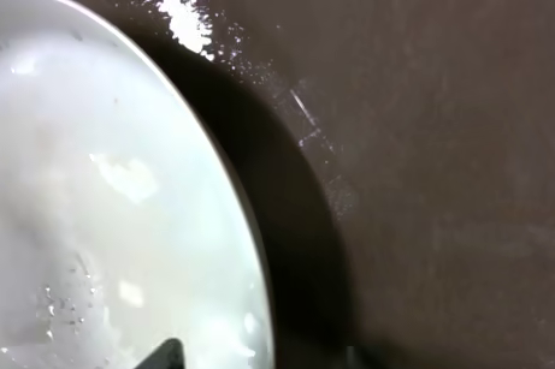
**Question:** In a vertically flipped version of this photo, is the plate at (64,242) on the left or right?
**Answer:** Left

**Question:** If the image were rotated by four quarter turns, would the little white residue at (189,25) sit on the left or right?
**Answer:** Left

